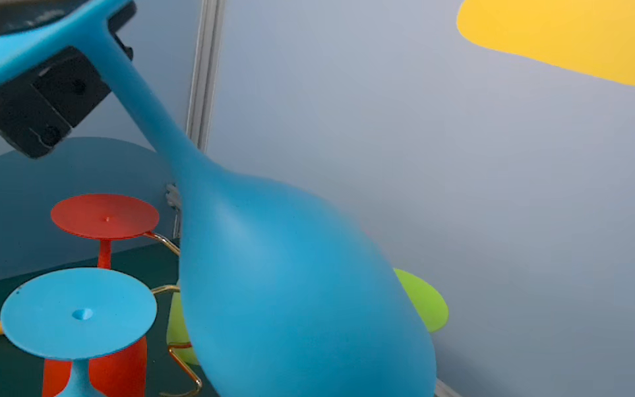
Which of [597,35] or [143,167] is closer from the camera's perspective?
[597,35]

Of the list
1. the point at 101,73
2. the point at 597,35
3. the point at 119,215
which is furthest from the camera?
the point at 597,35

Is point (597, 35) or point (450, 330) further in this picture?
point (450, 330)

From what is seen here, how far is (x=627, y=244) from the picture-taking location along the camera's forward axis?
1.610ft

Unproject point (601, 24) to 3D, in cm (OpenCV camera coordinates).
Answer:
(29.7, -17.1, 48.0)

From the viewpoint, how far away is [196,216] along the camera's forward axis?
133 millimetres

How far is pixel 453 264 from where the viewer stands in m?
0.615

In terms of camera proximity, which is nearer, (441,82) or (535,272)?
(535,272)

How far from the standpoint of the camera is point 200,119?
92.5 cm

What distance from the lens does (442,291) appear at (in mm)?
631

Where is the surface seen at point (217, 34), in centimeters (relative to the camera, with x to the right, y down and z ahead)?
(-19.6, -30.0, 86.8)

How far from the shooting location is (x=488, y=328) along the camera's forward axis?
0.597 meters

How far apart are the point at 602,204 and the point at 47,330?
20.94 inches

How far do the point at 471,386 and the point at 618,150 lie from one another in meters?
0.339

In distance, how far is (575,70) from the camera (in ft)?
1.639

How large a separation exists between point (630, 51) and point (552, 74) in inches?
2.85

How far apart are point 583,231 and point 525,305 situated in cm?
11.1

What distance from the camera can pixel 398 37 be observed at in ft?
2.052

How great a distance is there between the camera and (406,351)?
0.151 m

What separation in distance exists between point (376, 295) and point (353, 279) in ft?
0.034

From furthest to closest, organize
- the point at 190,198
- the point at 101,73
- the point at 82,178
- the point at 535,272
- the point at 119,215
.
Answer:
the point at 82,178 > the point at 535,272 > the point at 119,215 > the point at 190,198 > the point at 101,73

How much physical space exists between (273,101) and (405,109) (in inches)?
10.33

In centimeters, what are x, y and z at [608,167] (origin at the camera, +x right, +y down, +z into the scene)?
(31.3, -3.1, 49.2)
